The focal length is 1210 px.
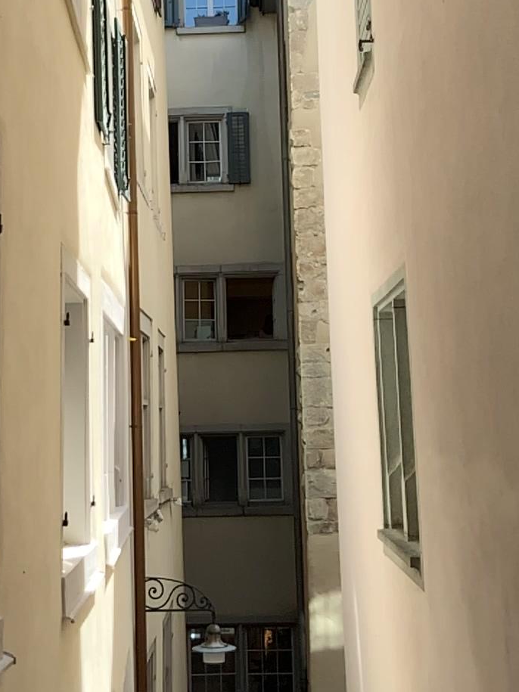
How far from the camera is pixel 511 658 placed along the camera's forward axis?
3731 millimetres

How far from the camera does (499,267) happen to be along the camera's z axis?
3.59 m

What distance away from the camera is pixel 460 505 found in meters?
4.47

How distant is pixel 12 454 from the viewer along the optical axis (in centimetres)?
447

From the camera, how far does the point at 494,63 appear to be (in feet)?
11.5

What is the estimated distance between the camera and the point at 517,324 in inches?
134
